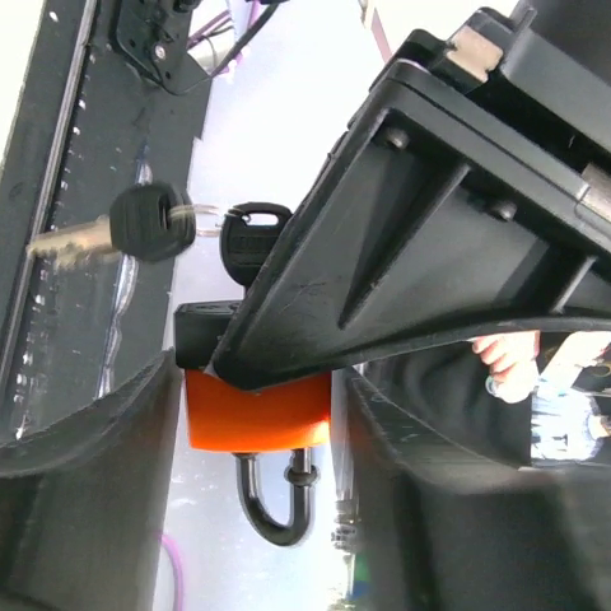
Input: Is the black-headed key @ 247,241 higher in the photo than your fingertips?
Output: Yep
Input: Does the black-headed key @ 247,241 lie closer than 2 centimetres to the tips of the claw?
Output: Nope
